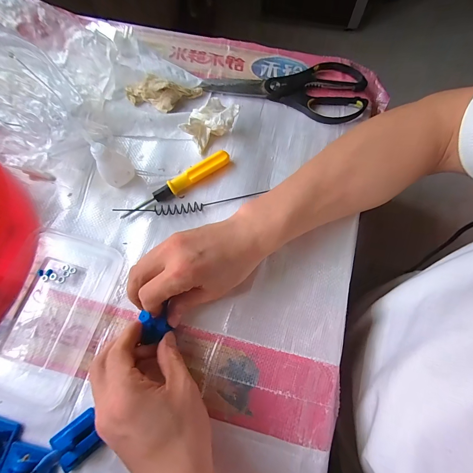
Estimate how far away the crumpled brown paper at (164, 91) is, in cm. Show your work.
Edge pixels: (125, 88), (203, 91)
True size across the view ≈ 10.1 cm
Size in pixels = sqrt((203 - 125)^2 + (91 - 88)^2) = 78 px
Focal length ≈ 270 px
Distance from the camera = focal length * true size / size in pixels = 270 * 10.1 / 78 = 35.0 cm
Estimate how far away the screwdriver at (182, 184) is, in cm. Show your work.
Edge pixels: (123, 218), (228, 153)
True size across the view ≈ 14.7 cm
Size in pixels = sqrt((228 - 123)^2 + (218 - 153)^2) = 123 px
Distance from the camera = focal length * true size / size in pixels = 270 * 14.7 / 123 = 32.3 cm
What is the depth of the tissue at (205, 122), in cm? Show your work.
Edge pixels: (195, 142), (238, 105)
True size across the view ≈ 7.1 cm
Size in pixels = sqrt((238 - 195)^2 + (142 - 105)^2) = 57 px
Distance from the camera = focal length * true size / size in pixels = 270 * 7.1 / 57 = 33.6 cm
